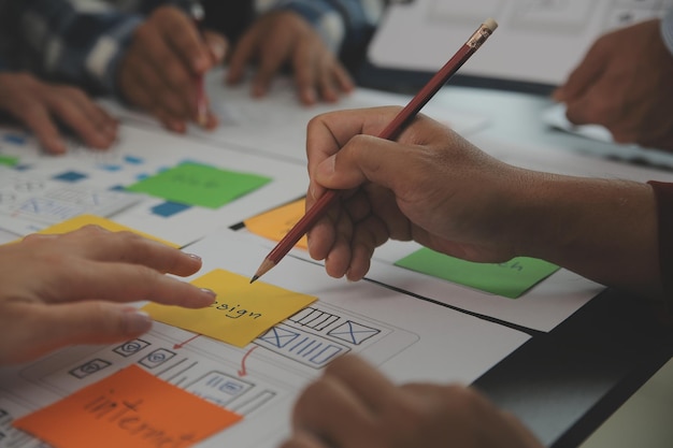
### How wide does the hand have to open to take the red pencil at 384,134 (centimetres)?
0.7 centimetres

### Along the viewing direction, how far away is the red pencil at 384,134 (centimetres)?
60.1 centimetres

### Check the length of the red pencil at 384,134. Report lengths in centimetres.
18.9 centimetres

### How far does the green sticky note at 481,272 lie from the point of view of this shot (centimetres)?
61.9 centimetres

